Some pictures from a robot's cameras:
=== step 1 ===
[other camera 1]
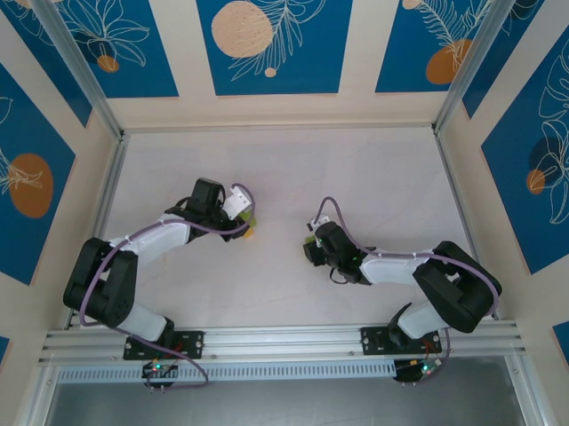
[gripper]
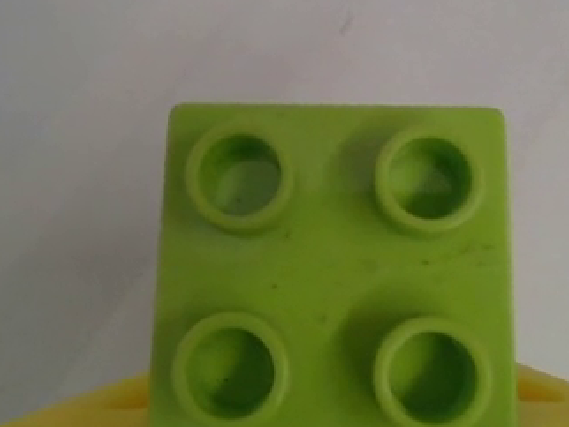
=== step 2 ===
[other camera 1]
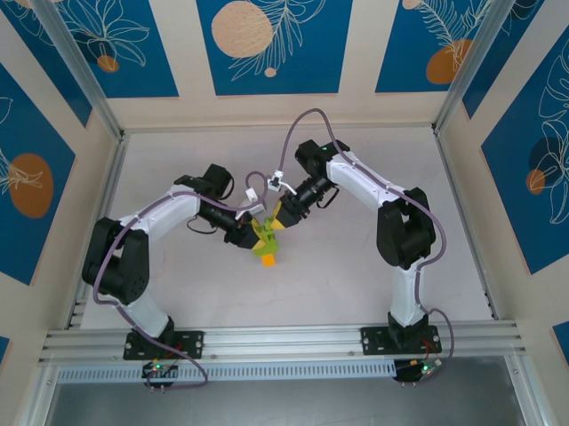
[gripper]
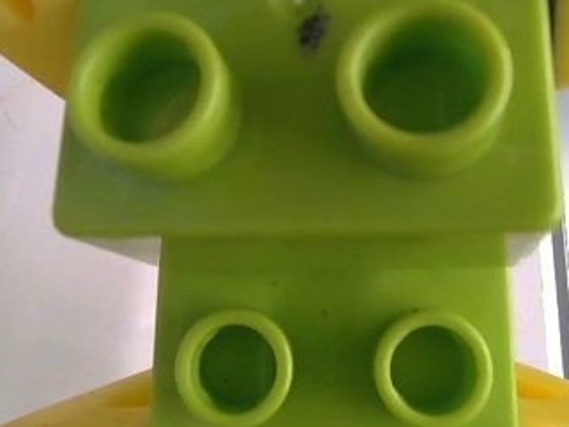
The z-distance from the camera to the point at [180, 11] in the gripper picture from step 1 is 17.8 centimeters.
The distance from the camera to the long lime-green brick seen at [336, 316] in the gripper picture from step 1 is 6.1 centimeters.
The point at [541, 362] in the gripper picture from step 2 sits 29.2 centimeters from the camera.
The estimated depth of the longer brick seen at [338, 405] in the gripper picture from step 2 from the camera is 5.6 centimeters.
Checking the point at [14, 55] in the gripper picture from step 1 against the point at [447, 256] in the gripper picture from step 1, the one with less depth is the point at [447, 256] in the gripper picture from step 1.
